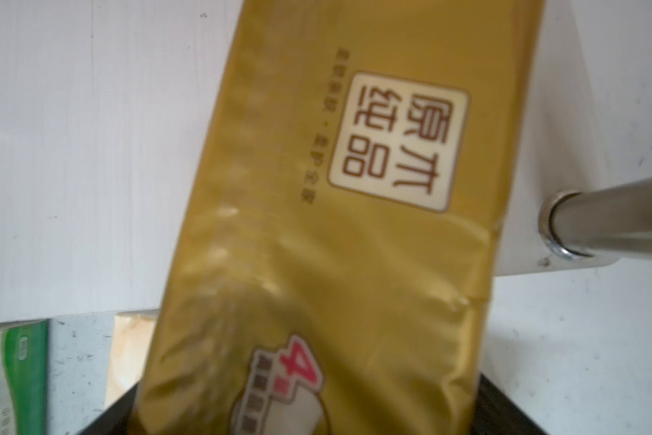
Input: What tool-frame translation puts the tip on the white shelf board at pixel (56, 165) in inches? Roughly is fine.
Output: Approximately 6 inches to the left, 1 inch up and 4 inches forward.
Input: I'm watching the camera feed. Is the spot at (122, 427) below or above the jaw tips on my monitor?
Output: The spot at (122, 427) appears below the jaw tips in the photo.
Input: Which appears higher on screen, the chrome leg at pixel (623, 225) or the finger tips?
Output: The chrome leg at pixel (623, 225) is higher in the image.
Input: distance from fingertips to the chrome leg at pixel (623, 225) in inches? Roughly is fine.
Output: Roughly 5 inches.
